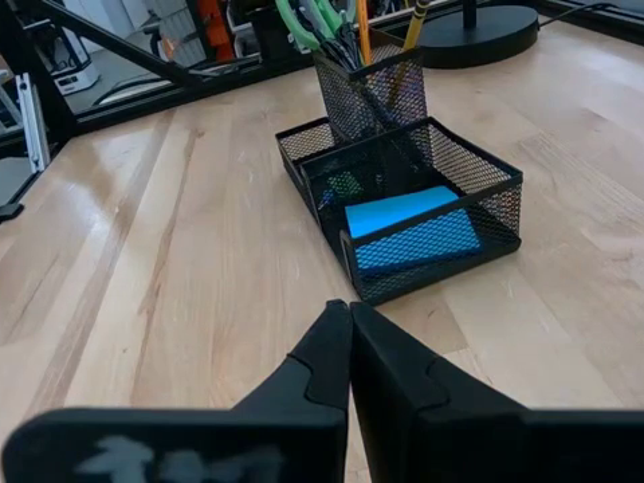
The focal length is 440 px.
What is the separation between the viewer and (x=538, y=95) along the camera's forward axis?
42.3cm

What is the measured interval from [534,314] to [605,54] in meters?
0.371

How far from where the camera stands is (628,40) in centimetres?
46.8

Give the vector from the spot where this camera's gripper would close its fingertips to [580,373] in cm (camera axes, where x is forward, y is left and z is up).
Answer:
(9.4, -11.3, -4.2)

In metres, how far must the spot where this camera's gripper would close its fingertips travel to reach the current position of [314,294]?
0.172

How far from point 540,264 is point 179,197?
1.064 feet

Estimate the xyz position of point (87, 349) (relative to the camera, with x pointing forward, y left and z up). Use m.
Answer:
(0.286, 0.160, -0.074)

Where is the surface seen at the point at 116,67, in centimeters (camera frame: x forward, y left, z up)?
(454.9, 222.1, 187.2)

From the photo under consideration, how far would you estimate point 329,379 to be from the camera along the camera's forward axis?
0.066 metres

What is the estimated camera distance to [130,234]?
0.394 m

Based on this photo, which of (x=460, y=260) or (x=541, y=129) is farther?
(x=541, y=129)

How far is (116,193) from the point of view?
0.471 meters

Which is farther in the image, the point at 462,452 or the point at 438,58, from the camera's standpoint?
the point at 438,58

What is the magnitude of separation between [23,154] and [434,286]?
718 millimetres

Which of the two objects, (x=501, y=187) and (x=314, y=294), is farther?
(x=314, y=294)

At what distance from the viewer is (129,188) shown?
476mm

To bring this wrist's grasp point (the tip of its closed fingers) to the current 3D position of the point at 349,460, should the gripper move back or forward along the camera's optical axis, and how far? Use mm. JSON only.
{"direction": "forward", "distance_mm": 85}

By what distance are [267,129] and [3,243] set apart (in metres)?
0.314

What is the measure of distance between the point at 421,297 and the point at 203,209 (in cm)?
22.9

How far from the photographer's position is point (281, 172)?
421 millimetres

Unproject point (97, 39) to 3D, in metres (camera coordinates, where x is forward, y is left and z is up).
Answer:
(0.602, 0.322, 0.289)

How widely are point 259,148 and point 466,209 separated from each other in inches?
11.15

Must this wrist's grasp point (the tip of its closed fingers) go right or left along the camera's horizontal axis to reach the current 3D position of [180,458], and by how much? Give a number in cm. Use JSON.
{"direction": "left", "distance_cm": 1.7}

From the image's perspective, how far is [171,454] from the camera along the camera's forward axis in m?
0.034

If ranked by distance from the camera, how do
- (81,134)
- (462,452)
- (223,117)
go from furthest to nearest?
(81,134) → (223,117) → (462,452)

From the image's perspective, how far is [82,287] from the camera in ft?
1.129

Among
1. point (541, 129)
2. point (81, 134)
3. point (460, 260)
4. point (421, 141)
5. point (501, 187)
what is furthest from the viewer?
point (81, 134)
